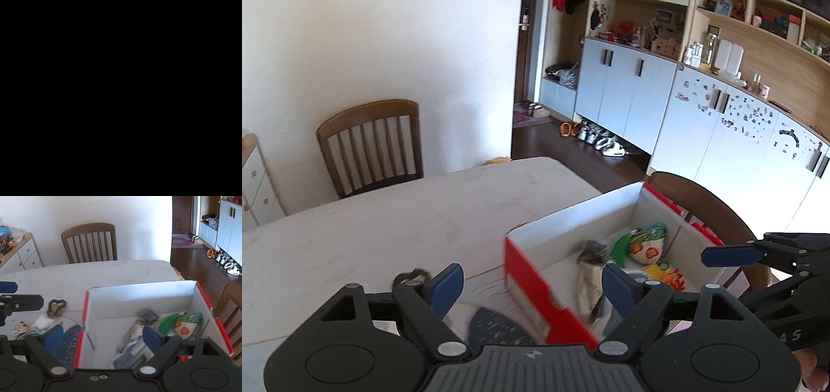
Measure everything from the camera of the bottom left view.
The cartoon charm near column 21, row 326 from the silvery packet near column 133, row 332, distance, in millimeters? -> 327 millimeters
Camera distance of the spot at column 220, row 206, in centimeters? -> 168.9 centimeters
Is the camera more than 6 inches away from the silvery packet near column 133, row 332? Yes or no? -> Yes
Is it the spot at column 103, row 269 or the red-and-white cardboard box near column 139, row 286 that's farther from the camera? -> The spot at column 103, row 269
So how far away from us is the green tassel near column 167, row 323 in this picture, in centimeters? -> 37.1 centimeters
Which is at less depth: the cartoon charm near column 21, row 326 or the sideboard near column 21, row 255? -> The cartoon charm
